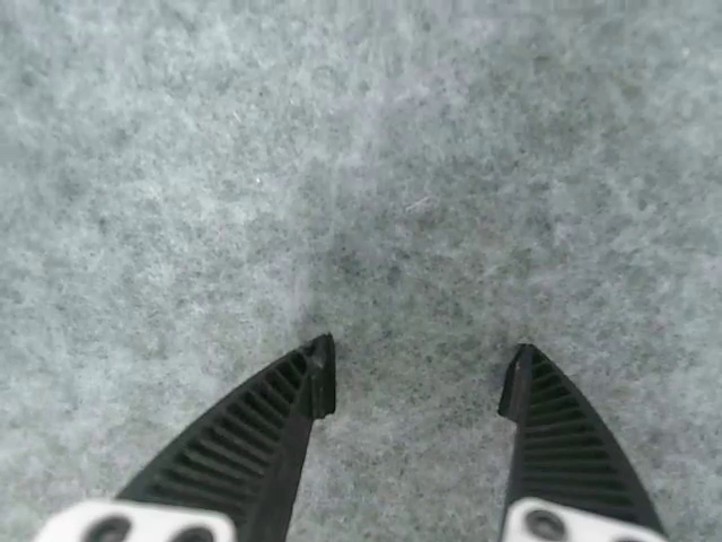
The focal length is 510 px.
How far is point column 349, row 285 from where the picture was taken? I'd say 122 mm.
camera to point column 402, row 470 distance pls 127 mm from the camera.
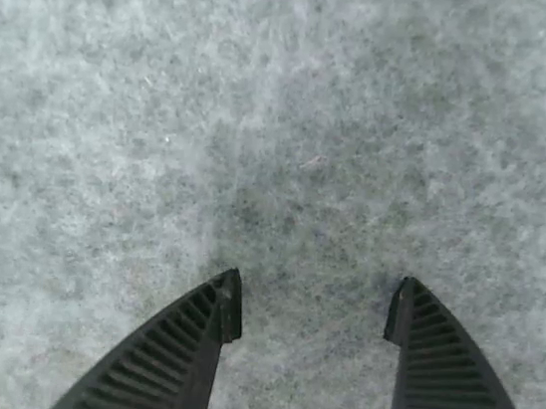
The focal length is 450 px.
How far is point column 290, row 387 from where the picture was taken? I'd say 126 mm.
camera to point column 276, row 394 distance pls 126 mm from the camera.
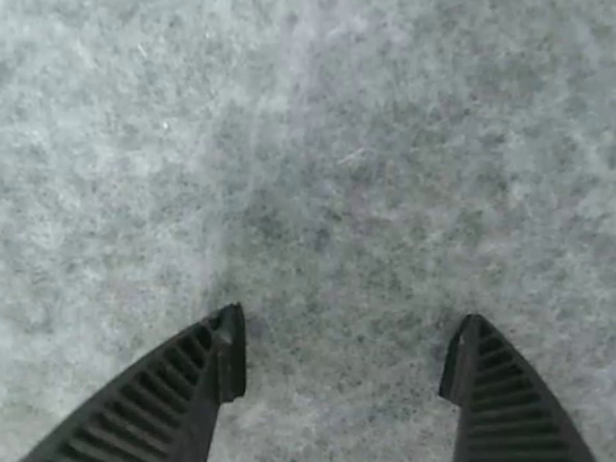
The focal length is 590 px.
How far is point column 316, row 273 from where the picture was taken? I'd say 122 mm.
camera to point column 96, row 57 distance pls 118 mm from the camera.
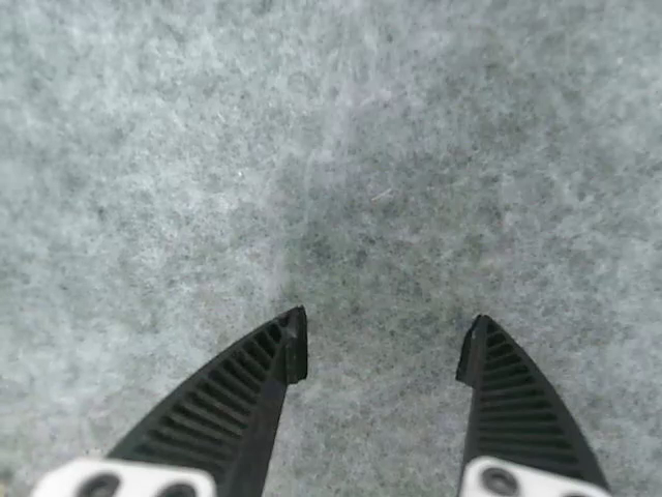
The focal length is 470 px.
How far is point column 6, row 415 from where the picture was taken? I'd say 135 mm.
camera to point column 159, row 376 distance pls 131 mm from the camera.
